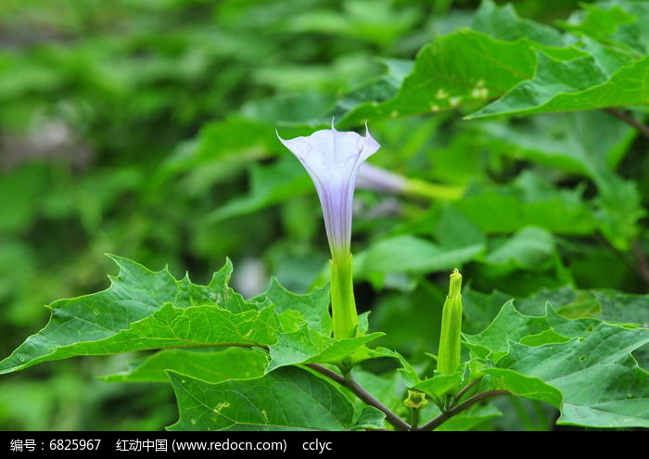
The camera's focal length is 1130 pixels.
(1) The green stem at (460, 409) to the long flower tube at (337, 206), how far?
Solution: My estimate is 92 mm.
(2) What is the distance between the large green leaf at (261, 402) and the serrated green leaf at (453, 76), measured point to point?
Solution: roughly 183 mm
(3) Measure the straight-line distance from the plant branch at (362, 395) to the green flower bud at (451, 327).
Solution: I'd say 46 mm.
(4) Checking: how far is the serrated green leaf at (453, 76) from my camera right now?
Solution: It's 523 mm away.
